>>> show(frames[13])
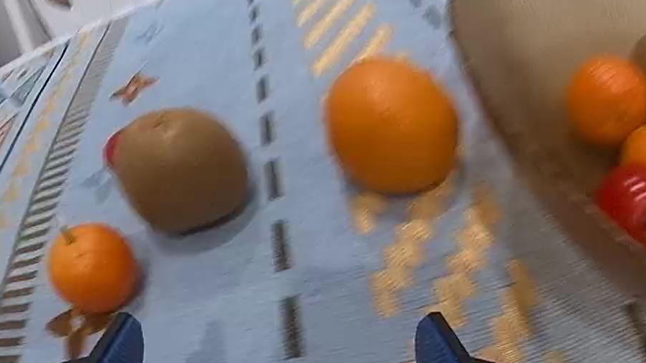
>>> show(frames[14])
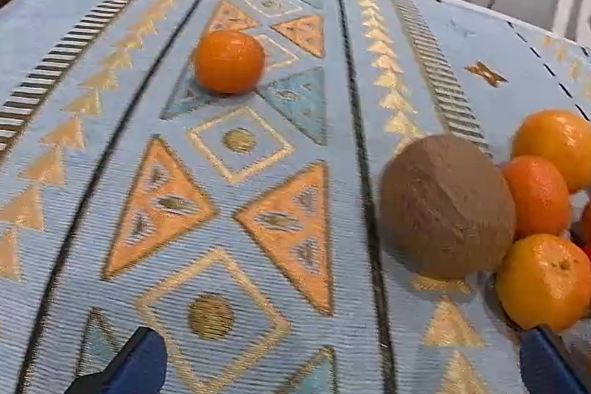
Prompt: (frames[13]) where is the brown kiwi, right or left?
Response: left

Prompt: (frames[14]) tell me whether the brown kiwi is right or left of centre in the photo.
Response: right

